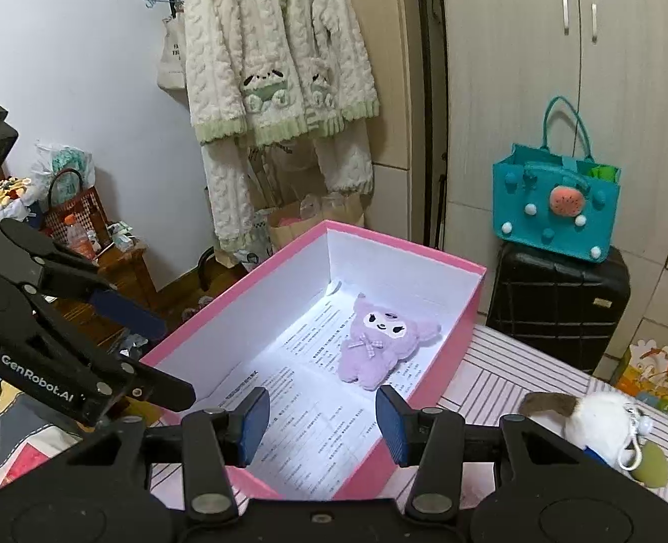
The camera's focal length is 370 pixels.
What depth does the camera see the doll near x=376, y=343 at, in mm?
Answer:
386 mm
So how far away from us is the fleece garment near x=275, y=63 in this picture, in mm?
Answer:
829 mm
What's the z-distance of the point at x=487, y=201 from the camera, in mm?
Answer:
1001 mm
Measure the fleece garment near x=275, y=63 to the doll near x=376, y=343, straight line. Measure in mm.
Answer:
769 mm
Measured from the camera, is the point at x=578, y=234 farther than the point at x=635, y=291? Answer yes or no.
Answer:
no
